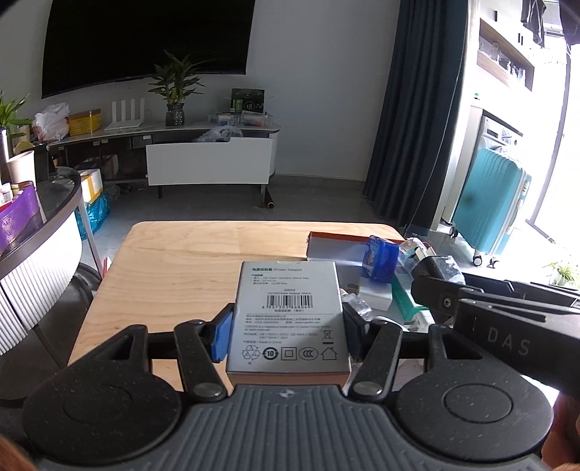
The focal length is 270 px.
- Of the white power-adapter box at <288, 319> and the wooden table at <181, 261>, is the latter farther from the camera?
- yep
- Is the point at <297, 250> less than 30 centimetres away from where the picture was taken?
- nope
- Need to know if the point at <376, 250> is further from the camera than the point at <479, 211>.
- nope
- Depth to the point at <260, 330>, please. [centimetres]
- Looks like 12.4 centimetres.
- How far are the wooden table at <181, 261> and the white power-adapter box at <288, 319> from each other, in centimetres?
- Close to 32.4 centimetres.
- What is the distance between the camera and the point at <98, 241>, in centimetres?
- 100.5 centimetres or so.
- Depth of the point at <305, 375> from the viewer, in centimetres?
- Its depth is about 10.9 centimetres.
